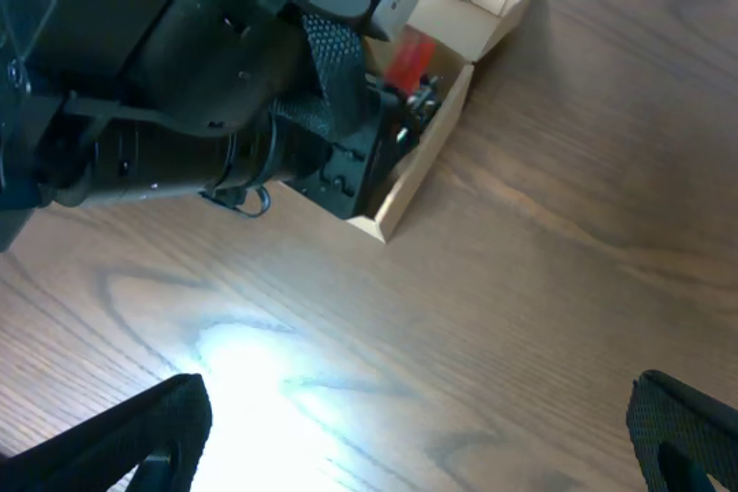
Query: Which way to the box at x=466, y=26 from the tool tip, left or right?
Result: right
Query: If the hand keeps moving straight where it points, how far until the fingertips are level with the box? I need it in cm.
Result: roughly 31.6 cm
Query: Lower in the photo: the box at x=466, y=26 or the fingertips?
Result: the fingertips
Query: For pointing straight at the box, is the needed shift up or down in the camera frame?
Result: up
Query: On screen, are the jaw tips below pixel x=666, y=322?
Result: yes
